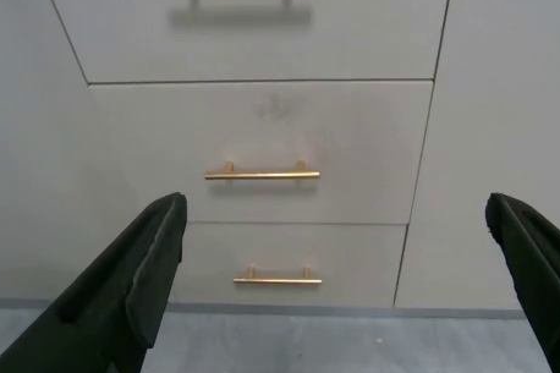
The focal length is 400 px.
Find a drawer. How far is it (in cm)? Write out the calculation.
Position in the image: (247, 36)
Opposite edges: (70, 38), (439, 38)
Size in the image = 439 - 70 = 369 px
True size ≈ 39.1 cm
Distance from the camera = focal length * true size / size in the image = 400 * 39.1 / 369 = 42.4 cm
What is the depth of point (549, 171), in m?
0.526
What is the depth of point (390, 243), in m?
0.633
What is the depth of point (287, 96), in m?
0.464
